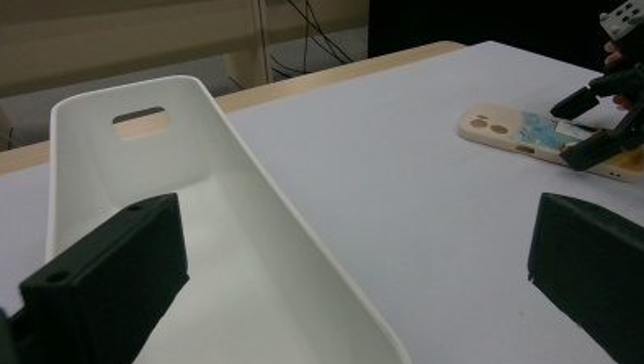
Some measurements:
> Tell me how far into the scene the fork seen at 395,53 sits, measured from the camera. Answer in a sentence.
I don't see the fork anywhere in the frame.
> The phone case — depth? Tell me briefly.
Around 0.363 meters.
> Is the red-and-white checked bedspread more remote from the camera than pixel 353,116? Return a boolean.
I can't spot any red-and-white checked bedspread.
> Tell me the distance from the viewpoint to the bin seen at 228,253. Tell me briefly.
Maybe 0.255 meters.
